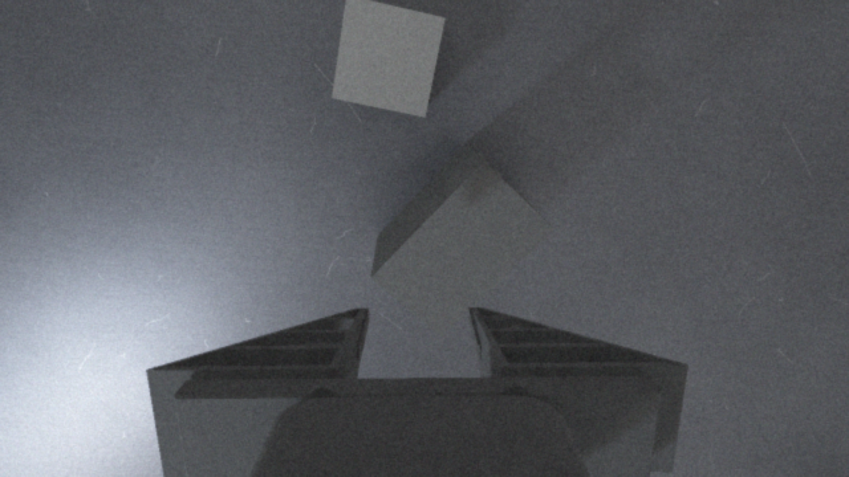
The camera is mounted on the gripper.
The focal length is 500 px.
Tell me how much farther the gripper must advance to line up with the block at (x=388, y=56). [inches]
1.6 in
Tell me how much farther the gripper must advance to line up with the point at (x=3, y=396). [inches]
3.0 in
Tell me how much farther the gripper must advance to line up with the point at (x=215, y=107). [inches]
2.8 in
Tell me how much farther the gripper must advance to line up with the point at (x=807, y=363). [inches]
3.4 in
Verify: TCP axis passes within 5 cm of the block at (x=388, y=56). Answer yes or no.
no
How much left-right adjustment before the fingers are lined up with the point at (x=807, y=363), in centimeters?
19.3 cm right
